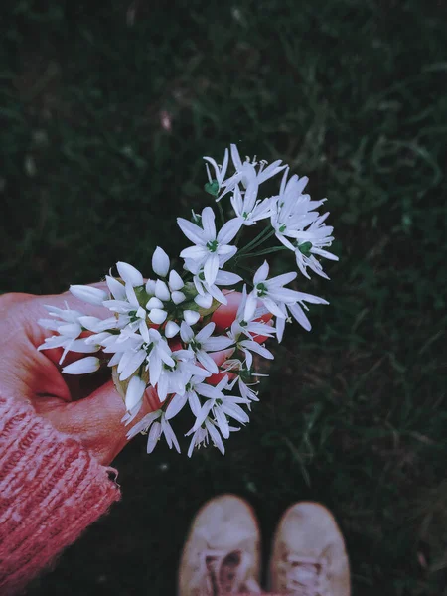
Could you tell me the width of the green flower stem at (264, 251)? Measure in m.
Edge to edge, the green flower stem at (264, 251) spans 0.001 m.

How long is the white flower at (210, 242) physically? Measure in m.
From one end to the other, the white flower at (210, 242) is roughly 0.022 m.

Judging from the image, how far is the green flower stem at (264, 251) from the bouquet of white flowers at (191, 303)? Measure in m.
A string stretched from the green flower stem at (264, 251) to the bouquet of white flowers at (191, 303) would measure 0.026 m.

